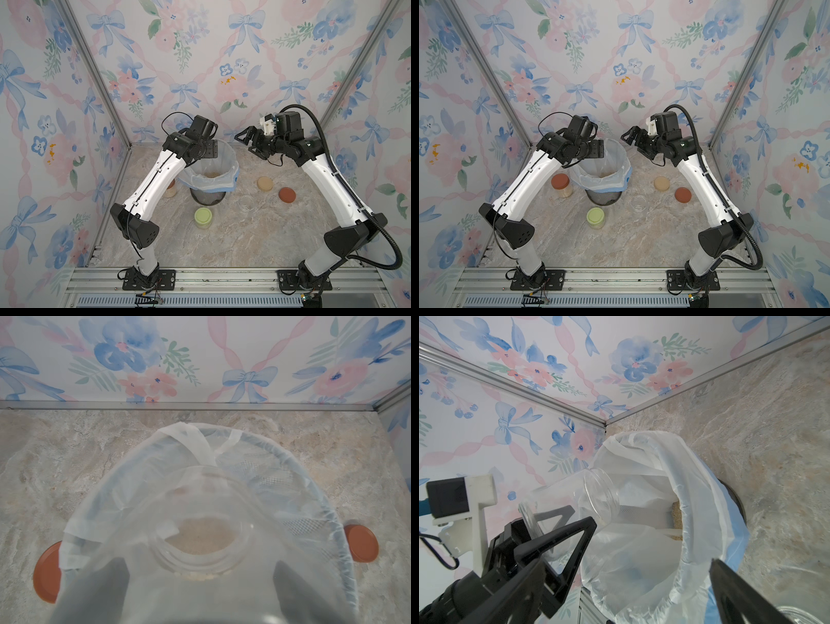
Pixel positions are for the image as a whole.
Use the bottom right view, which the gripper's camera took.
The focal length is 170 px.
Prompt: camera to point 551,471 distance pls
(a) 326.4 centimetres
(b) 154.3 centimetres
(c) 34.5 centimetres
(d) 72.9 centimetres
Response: (d)

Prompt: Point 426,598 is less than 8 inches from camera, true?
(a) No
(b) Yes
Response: (a)

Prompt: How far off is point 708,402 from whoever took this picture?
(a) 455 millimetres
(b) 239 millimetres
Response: (a)

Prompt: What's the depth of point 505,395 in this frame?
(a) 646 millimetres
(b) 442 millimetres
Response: (a)

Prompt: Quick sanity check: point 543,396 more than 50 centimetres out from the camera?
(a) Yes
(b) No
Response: (a)

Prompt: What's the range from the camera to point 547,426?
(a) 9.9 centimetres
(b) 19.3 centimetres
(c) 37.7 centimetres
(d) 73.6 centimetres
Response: (d)

